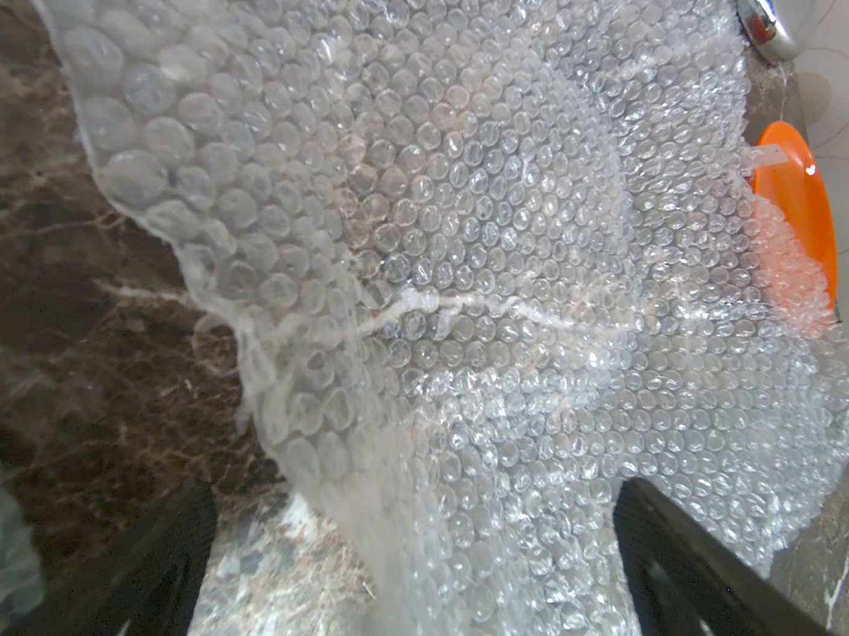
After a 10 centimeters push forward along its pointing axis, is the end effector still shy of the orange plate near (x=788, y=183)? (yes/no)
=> Yes
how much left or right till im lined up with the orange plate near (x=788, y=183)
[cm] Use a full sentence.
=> The left-right offset of the orange plate near (x=788, y=183) with respect to the end effector is 29.9 centimeters right.
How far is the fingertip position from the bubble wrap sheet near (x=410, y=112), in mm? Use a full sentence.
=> The bubble wrap sheet near (x=410, y=112) is located 120 millimeters from the end effector's fingertips.
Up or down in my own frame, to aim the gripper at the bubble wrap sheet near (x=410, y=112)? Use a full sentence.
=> In gripper coordinates, pointing straight at the bubble wrap sheet near (x=410, y=112) requires the gripper to move up.
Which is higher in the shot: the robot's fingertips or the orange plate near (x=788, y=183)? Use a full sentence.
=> In the shot, the orange plate near (x=788, y=183) appears higher than the robot's fingertips.
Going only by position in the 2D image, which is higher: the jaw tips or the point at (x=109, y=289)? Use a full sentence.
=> In the 2D image, the point at (x=109, y=289) appears higher than the jaw tips.
